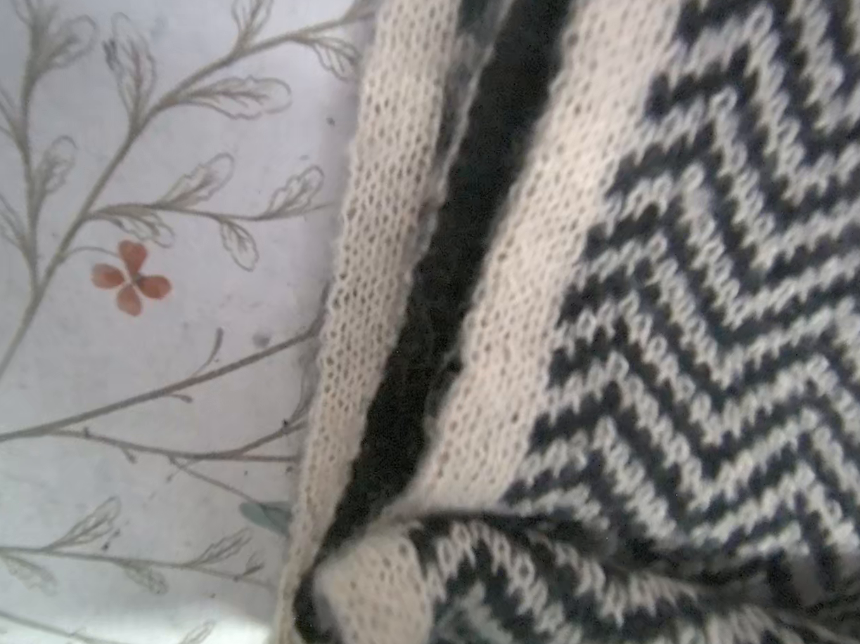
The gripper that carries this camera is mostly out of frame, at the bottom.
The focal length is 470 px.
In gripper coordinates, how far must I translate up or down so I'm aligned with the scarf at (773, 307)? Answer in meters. It's 0.057 m up.
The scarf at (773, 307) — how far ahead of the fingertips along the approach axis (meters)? Around 0.017 m to go.
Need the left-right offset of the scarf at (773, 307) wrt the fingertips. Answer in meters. From here, 0.068 m to the right.
